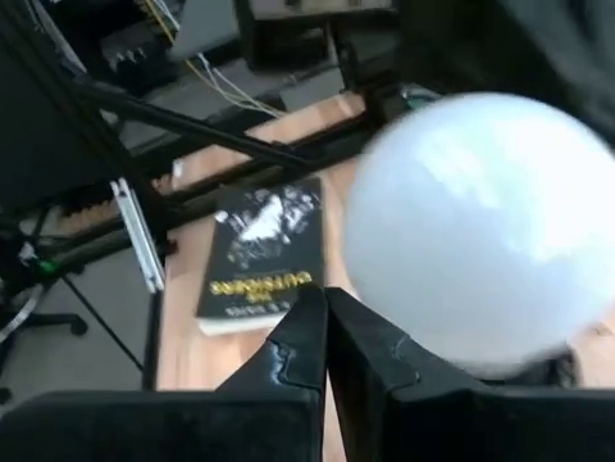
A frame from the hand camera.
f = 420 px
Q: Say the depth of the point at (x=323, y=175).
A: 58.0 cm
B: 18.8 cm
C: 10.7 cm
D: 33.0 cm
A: A: 58.0 cm
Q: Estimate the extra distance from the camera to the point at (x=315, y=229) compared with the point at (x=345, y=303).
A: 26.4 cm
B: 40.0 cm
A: B: 40.0 cm
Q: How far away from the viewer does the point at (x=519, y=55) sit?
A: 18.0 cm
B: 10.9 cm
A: B: 10.9 cm
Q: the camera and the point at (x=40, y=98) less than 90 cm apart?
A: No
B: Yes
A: B: Yes
